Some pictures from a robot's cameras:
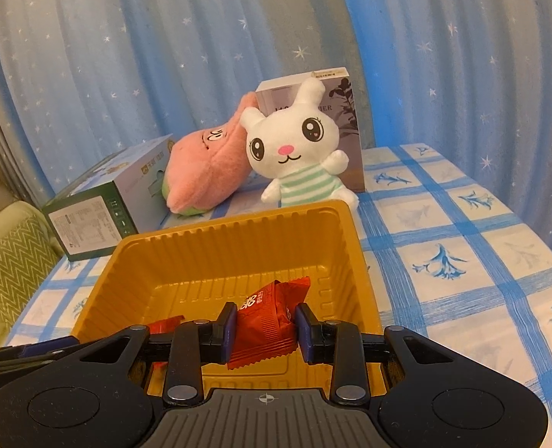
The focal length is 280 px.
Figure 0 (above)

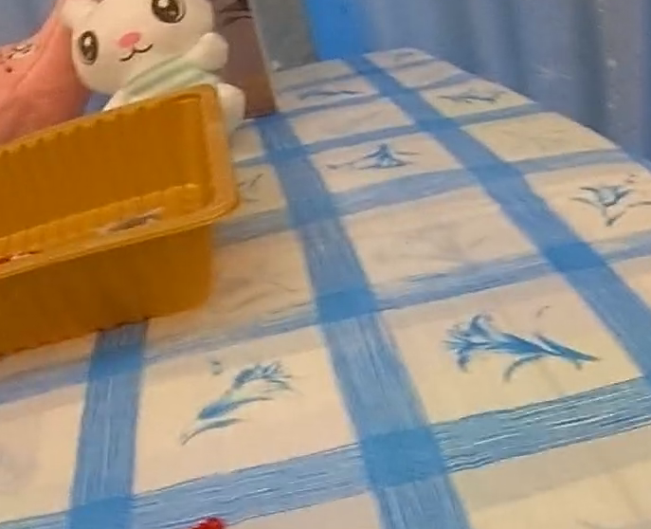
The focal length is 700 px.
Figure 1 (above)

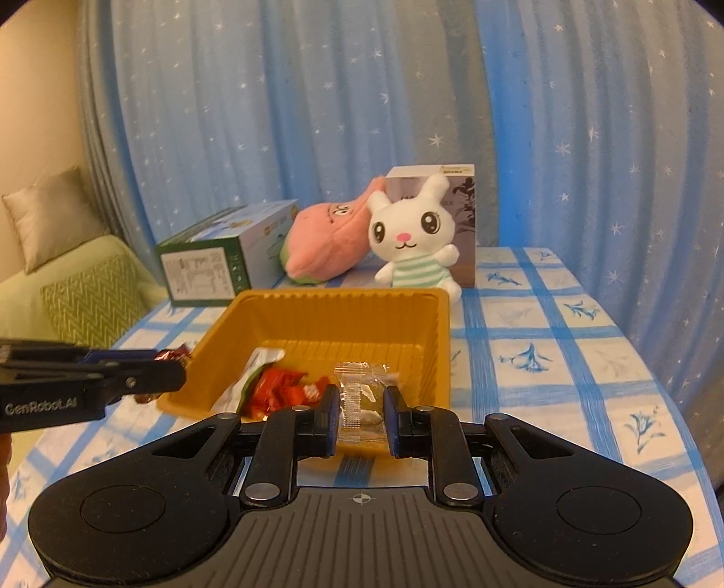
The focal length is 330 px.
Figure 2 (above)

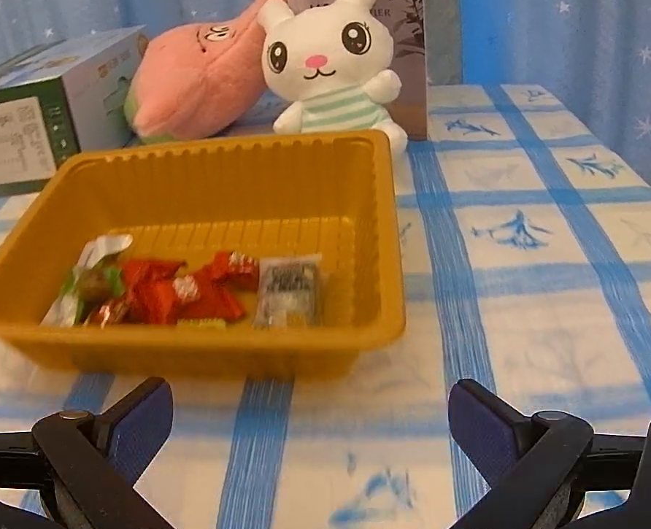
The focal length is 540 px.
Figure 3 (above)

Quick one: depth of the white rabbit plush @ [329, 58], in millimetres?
450 mm.
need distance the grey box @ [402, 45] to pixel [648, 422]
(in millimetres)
404 mm.
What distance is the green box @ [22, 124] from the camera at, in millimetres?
504 mm.
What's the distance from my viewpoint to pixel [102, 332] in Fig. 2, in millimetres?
966 mm.
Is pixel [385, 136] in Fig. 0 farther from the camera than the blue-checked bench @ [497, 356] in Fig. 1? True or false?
True.
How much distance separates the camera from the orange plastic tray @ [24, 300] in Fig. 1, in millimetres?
338 mm.
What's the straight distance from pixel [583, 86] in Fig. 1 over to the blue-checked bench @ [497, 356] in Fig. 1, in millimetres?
644 mm.
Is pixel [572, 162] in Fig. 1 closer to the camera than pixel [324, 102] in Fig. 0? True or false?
False.
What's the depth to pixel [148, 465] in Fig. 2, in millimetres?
57 mm.
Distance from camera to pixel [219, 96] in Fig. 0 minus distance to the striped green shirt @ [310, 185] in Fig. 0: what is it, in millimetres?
309 mm.
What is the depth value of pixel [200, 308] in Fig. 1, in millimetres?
370 mm.
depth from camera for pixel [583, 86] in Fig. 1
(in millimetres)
827 mm.
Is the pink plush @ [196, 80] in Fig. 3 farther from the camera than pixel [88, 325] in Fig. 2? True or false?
False.
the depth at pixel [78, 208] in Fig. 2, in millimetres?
1038 mm.
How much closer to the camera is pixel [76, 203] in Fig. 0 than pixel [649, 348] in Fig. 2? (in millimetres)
206 mm.
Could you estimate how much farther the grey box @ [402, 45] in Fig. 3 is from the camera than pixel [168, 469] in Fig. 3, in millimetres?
233 mm.
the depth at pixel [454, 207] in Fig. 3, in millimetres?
448 mm.
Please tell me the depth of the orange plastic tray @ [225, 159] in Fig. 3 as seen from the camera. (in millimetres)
422 mm.
